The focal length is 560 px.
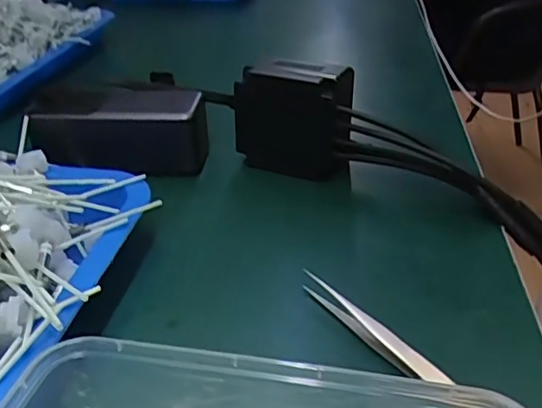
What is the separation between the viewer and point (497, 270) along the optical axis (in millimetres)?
340

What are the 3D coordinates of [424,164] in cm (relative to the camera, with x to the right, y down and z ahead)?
(10.4, -2.7, 38.1)

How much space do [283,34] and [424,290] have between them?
2.063ft

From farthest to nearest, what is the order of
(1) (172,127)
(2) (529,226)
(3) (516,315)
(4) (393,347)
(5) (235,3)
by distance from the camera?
1. (5) (235,3)
2. (1) (172,127)
3. (2) (529,226)
4. (3) (516,315)
5. (4) (393,347)

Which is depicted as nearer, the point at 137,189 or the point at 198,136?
the point at 137,189

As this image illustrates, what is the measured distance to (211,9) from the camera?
0.89m

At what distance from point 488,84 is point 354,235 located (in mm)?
1472

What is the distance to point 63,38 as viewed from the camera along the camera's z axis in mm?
638

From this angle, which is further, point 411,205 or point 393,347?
point 411,205

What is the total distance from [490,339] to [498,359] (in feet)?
0.04

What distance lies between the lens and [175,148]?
16.36 inches

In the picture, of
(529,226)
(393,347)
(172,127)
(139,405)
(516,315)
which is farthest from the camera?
(172,127)

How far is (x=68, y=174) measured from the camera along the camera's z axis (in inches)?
14.61

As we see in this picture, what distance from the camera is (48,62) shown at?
0.60 metres

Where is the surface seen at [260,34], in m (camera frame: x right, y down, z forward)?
(-0.017, -0.271, 0.902)

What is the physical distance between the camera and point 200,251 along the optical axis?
35.4 centimetres

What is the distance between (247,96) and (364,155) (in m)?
0.10

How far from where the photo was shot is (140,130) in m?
0.41

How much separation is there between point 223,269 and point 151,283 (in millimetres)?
42

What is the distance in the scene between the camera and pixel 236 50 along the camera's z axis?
0.92 m

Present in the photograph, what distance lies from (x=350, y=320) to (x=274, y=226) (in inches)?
3.86

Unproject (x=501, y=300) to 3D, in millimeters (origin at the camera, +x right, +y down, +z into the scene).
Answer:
(134, 56, 328)

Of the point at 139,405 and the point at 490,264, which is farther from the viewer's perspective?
the point at 490,264
